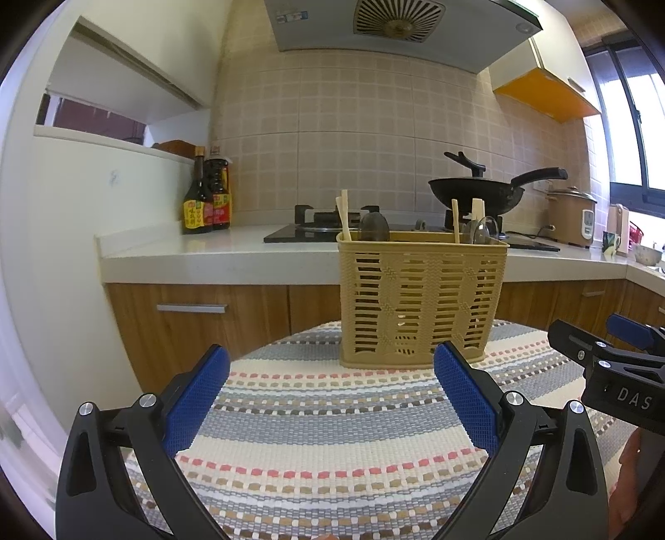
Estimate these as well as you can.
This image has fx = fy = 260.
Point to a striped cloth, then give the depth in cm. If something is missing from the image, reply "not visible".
(332, 419), 20.8 cm
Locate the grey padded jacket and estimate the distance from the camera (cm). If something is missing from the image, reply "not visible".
not visible
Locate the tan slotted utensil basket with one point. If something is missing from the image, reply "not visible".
(419, 303)
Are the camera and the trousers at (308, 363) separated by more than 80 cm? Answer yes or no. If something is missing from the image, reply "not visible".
not visible
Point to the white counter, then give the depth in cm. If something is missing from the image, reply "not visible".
(216, 255), 36.3 cm
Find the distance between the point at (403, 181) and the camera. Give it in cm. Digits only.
91.6
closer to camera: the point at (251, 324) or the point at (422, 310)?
point at (422, 310)
